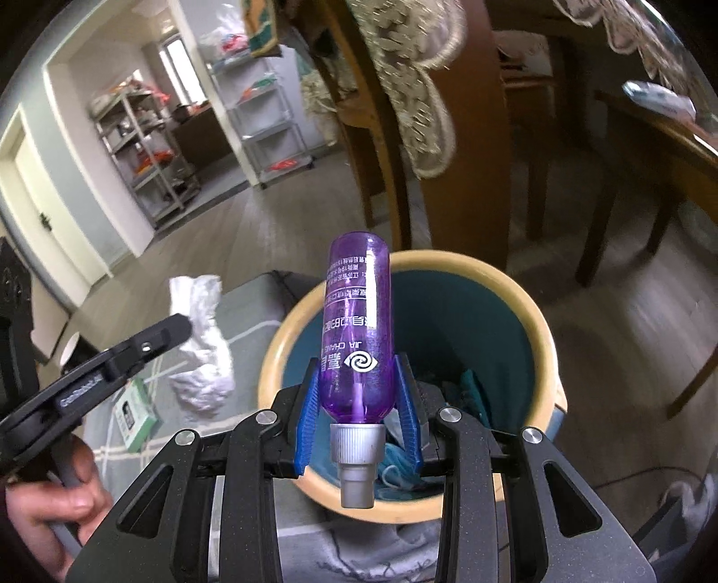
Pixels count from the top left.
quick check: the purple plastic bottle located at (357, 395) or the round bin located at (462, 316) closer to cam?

purple plastic bottle

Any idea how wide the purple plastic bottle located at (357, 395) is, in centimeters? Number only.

2.9

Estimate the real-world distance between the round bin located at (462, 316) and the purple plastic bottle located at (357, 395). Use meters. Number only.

0.236

